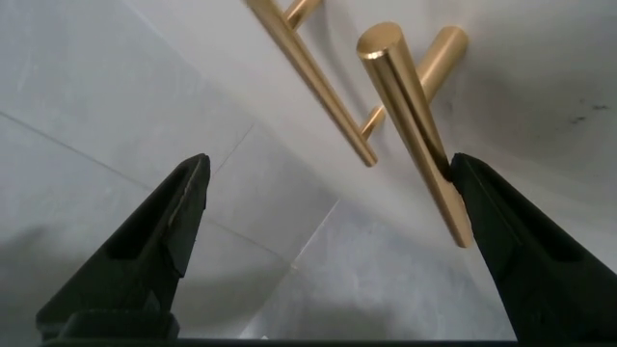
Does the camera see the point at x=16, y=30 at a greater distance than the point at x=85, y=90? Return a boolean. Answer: false
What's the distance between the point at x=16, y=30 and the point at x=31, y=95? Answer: Going straight from the point at x=16, y=30 to the point at x=31, y=95 covers 67 mm.
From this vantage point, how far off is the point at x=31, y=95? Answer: In this image, the depth of the point at x=31, y=95 is roughly 344 mm.
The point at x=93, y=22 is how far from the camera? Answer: Measured from the camera, the point at x=93, y=22 is 346 mm away.
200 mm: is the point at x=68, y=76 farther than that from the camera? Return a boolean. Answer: true
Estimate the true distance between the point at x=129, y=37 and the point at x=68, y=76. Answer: As the crow flies, the point at x=129, y=37 to the point at x=68, y=76 is 81 mm.
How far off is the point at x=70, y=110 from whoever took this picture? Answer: The distance from the camera to the point at x=70, y=110 is 369 mm.
